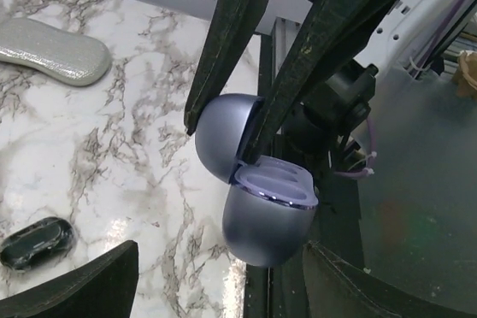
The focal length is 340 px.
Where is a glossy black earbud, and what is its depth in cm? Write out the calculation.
Position in the image: (36, 242)
Edges: (27, 226), (45, 262)
Size in pixels = √((45 − 27)² + (262 − 226)²) = 40 px
Physical size ≈ 3.9 cm
Distance = focal length × physical size / size in pixels = 340 × 3.9 / 40 = 33.1 cm
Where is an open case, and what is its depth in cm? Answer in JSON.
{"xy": [267, 221], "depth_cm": 9.4}
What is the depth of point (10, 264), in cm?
30.3
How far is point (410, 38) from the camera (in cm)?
34.8
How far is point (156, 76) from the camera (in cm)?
49.3
